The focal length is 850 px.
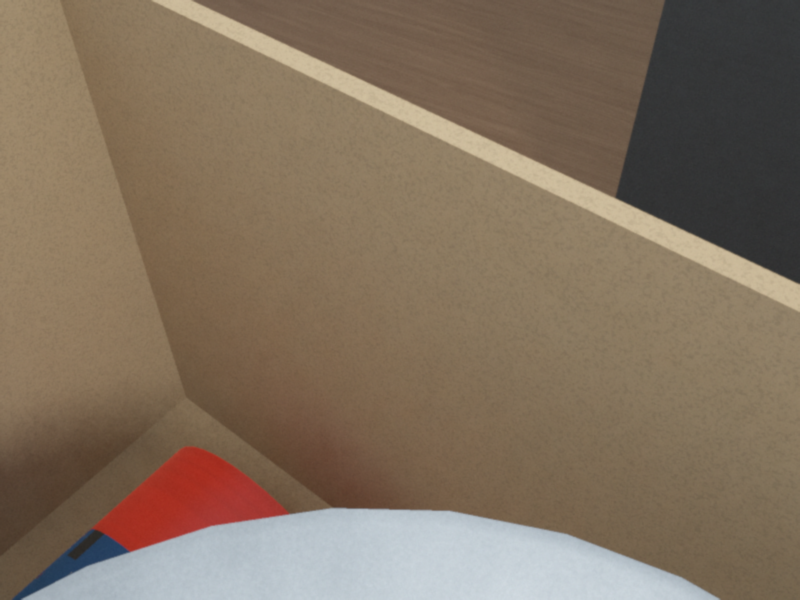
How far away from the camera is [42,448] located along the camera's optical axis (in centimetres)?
33.8

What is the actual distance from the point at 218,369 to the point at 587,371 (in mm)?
194

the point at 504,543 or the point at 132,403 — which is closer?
the point at 504,543

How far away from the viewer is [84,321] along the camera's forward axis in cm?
32.3

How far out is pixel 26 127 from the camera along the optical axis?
26.3 cm

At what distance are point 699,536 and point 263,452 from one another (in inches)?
8.51

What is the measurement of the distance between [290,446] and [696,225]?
1308 millimetres

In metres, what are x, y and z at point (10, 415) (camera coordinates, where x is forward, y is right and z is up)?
(0.315, -0.144, -0.043)

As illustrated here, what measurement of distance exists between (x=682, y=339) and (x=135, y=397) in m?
0.27

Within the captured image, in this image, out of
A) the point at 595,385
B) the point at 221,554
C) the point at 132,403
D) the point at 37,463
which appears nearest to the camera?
the point at 221,554

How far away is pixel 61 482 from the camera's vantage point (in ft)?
1.17

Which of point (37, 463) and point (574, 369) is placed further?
point (37, 463)

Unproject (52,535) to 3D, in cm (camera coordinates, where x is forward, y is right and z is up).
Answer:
(35.5, -14.4, -9.8)

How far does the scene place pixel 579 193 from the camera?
0.560ft

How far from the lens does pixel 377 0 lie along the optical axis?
8.075ft

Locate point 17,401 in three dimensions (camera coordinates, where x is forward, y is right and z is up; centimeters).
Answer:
(31.5, -14.1, -3.7)

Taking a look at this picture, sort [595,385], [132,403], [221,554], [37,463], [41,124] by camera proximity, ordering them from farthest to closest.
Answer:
[132,403], [37,463], [41,124], [595,385], [221,554]

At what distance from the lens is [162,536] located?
0.855 feet

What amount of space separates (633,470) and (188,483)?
14.2 cm

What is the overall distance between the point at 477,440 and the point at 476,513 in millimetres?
41

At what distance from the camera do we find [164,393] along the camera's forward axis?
38.6cm

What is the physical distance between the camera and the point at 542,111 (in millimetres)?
2106

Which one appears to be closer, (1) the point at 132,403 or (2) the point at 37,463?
(2) the point at 37,463
